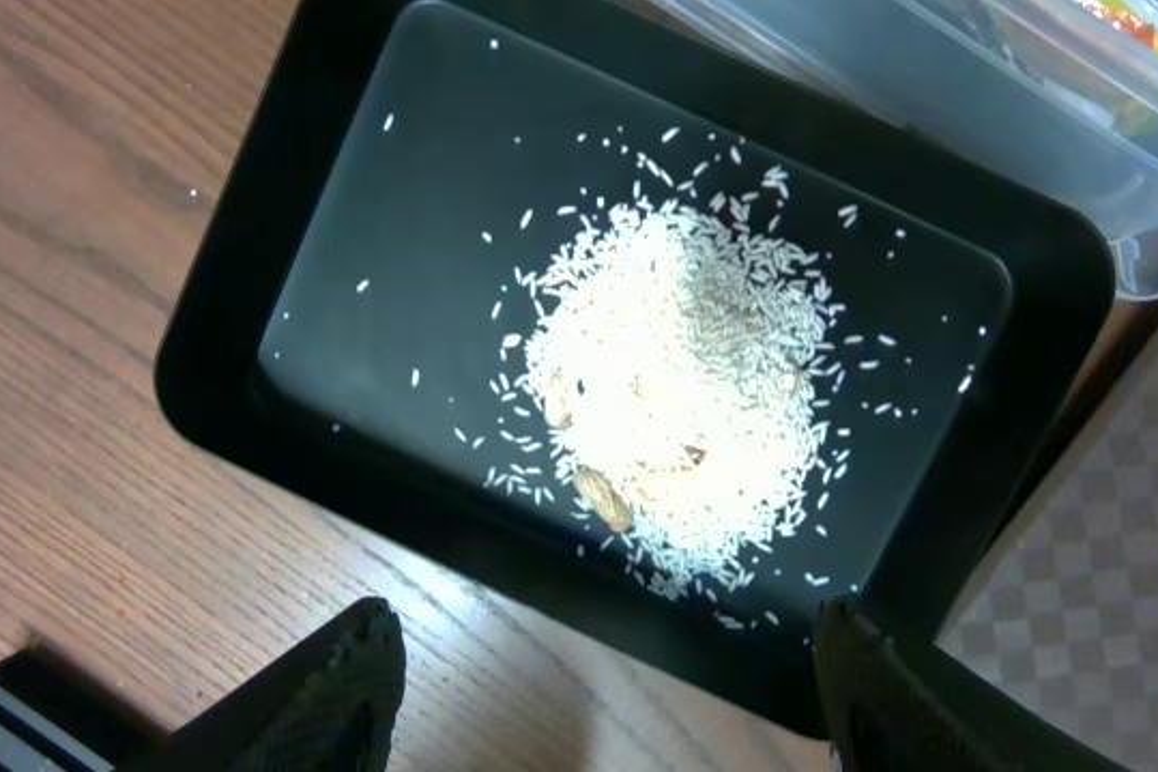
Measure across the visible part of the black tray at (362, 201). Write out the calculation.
True size ≈ 27.4 cm
Edges: (243, 149), (1009, 506)
Size in pixels = √((1009 − 243)² + (506 − 149)²) = 845 px
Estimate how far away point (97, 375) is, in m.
0.276
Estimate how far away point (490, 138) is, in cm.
25.7
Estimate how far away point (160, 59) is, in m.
0.266
